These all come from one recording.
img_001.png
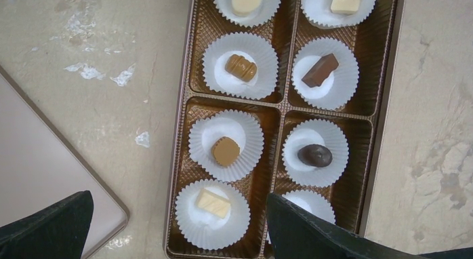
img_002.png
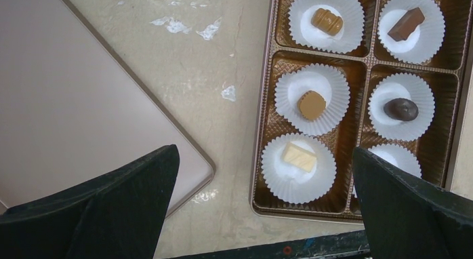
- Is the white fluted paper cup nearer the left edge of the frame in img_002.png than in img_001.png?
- no
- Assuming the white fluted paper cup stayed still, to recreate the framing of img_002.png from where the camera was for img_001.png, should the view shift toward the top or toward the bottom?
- toward the bottom
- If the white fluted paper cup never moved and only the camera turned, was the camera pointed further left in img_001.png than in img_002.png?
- no
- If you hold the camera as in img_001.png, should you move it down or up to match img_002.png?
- down
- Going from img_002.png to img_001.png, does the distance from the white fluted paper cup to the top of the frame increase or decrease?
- increase
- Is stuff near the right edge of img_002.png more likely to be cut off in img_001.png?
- no
